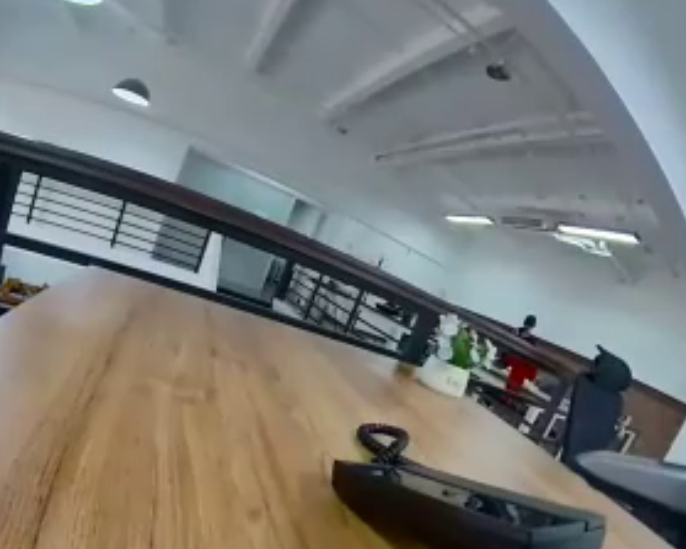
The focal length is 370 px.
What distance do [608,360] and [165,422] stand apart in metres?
1.732

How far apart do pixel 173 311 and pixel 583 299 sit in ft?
18.939

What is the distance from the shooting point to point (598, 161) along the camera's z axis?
3732mm

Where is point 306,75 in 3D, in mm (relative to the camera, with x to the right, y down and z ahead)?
(-517, -2865, 5289)

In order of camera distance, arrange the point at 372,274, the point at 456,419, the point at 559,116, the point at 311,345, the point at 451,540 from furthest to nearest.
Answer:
the point at 559,116 → the point at 372,274 → the point at 311,345 → the point at 456,419 → the point at 451,540

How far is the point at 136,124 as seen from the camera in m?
4.980

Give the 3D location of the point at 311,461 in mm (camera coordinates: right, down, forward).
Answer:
(-31, 174, 317)

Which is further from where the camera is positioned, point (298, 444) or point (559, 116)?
point (559, 116)

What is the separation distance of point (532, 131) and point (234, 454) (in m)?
4.644

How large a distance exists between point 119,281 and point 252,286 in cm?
514.5

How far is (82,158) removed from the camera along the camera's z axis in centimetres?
79.0

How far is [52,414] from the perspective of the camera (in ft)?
0.754

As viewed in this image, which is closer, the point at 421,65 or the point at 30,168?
the point at 30,168

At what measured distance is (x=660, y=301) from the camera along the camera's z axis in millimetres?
4182

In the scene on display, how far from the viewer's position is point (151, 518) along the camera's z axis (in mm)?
175

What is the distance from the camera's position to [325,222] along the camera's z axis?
20.683 ft

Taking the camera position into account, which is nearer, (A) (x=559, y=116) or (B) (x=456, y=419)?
(B) (x=456, y=419)

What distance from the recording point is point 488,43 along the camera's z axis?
325.2 centimetres

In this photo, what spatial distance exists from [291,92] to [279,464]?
6362 mm

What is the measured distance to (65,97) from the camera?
4463 mm

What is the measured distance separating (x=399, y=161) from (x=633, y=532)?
616.6 cm

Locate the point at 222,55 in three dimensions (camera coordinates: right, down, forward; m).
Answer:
(-1.687, -3.209, 5.170)

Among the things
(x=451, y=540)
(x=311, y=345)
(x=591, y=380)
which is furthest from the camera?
(x=591, y=380)
